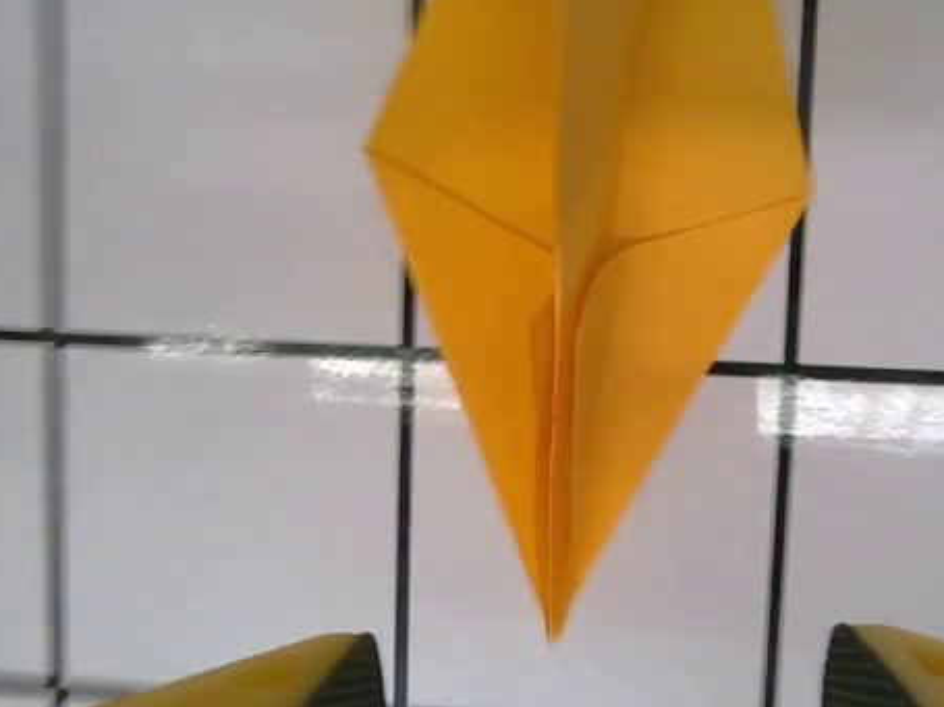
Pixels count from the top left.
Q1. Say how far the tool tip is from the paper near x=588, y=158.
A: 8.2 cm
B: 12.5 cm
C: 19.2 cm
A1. B

